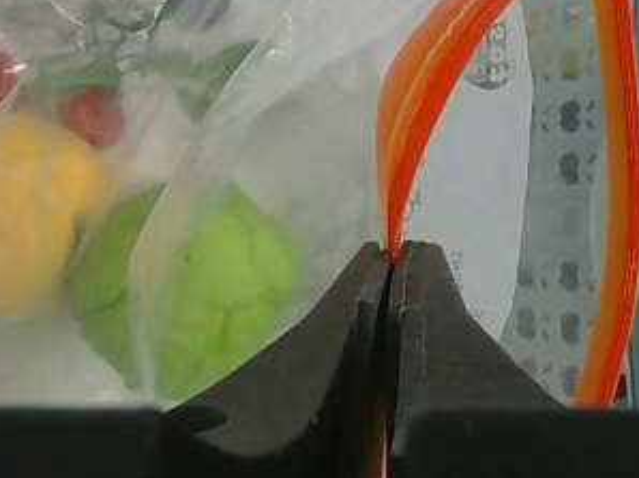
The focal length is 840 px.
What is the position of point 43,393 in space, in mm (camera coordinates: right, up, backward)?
(-97, -54, -323)

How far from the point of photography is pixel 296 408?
0.262 feet

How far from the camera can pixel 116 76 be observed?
1.056 feet

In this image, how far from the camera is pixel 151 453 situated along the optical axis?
0.04 meters

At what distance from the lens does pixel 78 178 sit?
275 millimetres

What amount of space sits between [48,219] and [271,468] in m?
0.24

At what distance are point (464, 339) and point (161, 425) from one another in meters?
0.07

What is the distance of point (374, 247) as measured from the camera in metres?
0.14

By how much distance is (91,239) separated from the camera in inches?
10.80

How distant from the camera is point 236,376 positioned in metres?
0.09

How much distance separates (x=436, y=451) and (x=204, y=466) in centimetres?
1.3

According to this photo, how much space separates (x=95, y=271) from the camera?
10.87 inches

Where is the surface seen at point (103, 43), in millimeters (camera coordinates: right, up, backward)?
(-81, 74, -326)

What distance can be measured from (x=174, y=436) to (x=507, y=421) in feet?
0.04

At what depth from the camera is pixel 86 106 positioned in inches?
11.84

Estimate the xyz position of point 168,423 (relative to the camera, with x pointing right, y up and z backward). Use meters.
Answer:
(-0.006, -0.007, -0.036)
